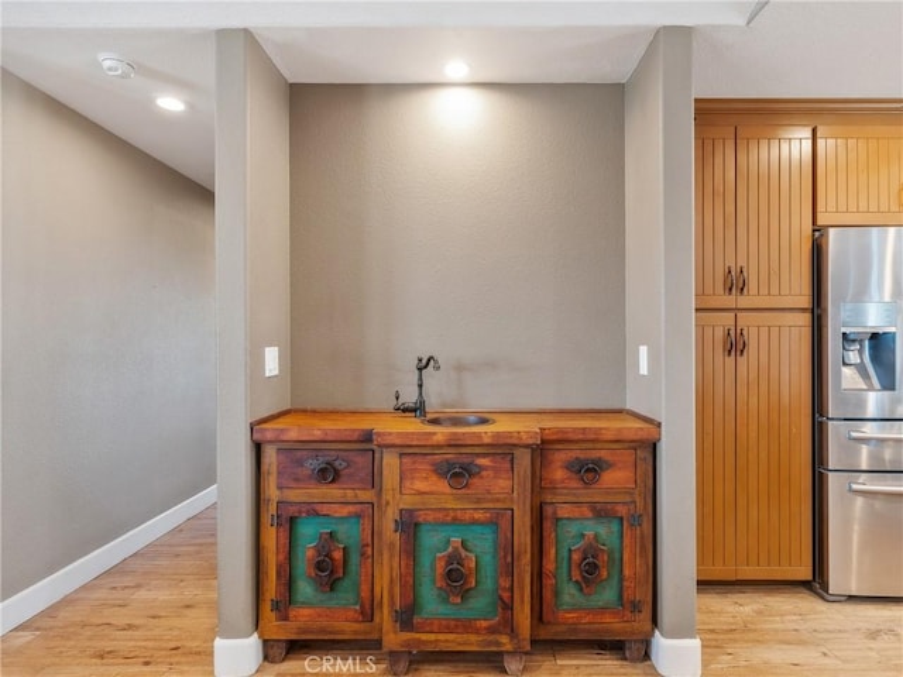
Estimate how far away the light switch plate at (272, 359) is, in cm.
233.2
